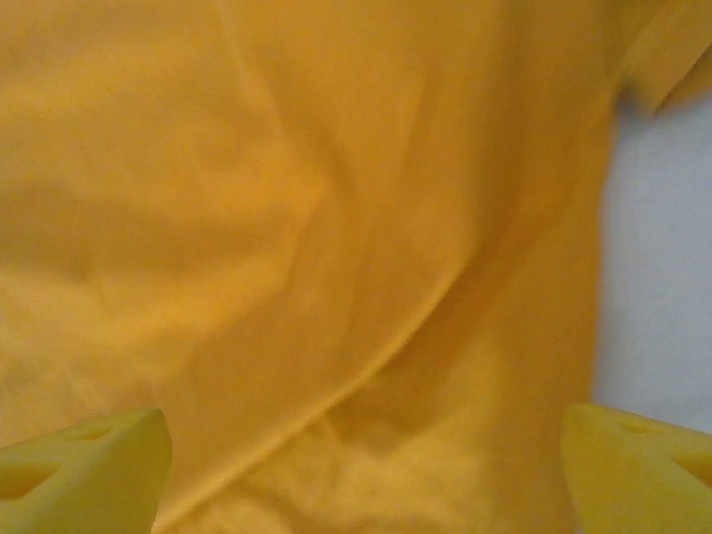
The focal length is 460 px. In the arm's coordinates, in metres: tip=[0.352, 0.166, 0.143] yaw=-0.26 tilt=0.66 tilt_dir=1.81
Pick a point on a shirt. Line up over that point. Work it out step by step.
Shirt: at (278, 208)
Where the gripper would land: (454, 363)
Gap right in the image ≈ -0.085 m
Gap up in the image ≈ 0.076 m
Image right, in the arm's axes = (cos(yaw), sin(yaw)) = (cos(-0.26), sin(-0.26)) = (0.966, -0.257)
Image up, in the arm's axes = (-sin(yaw), cos(yaw)) = (0.257, 0.966)
Move = gap right × image right + gap up × image up = -0.085 × (0.966, -0.257) + 0.076 × (0.257, 0.966) = (-0.063, 0.095) m
New position = tip + move = (0.352, 0.166) + (-0.063, 0.095) = (0.289, 0.261) m
Distance to move = √((-0.063)² + 0.095²) = 0.114 m
Lined up before moving (within 0.02 m)? 0.114 ≥ 0.02, so no
